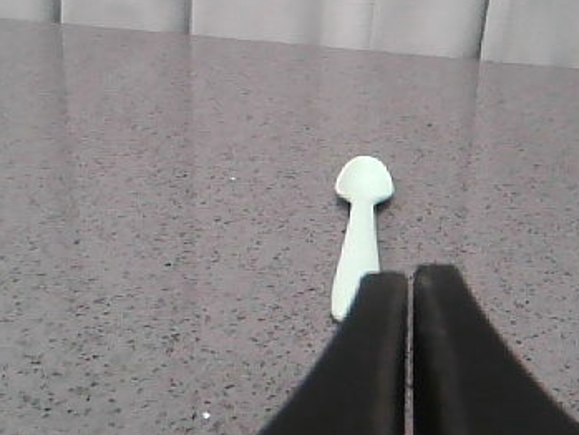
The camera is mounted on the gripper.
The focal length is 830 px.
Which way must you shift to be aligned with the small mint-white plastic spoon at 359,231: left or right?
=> Left.
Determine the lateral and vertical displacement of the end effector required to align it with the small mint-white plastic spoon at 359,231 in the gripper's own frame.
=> Left 18mm, down 131mm.
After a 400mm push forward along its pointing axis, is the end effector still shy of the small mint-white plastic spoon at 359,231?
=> No.
